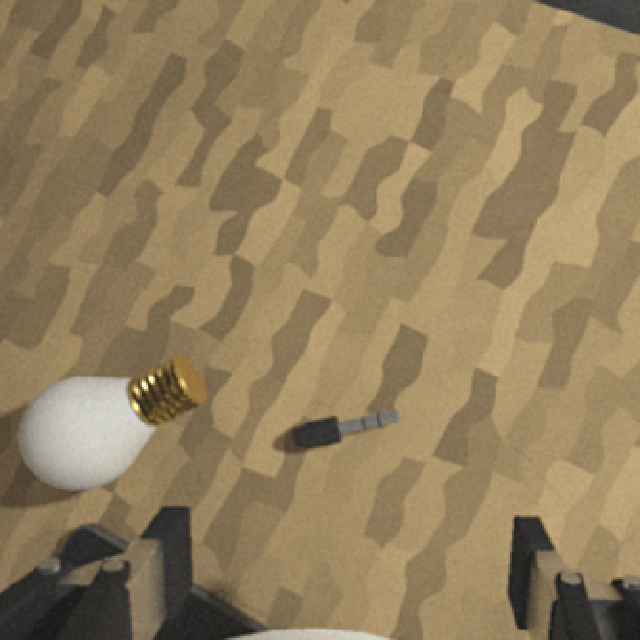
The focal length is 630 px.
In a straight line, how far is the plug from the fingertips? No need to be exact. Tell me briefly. Straight-line range from the fingertips to the plug: 112 mm.
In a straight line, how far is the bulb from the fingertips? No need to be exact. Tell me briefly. Straight-line range from the fingertips to the bulb: 148 mm.
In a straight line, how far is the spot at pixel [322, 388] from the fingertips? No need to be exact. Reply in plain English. Straight-line range from the fingertips to the spot at pixel [322, 388]: 132 mm.
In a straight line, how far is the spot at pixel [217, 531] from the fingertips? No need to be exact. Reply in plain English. Straight-line range from the fingertips to the spot at pixel [217, 531]: 142 mm.
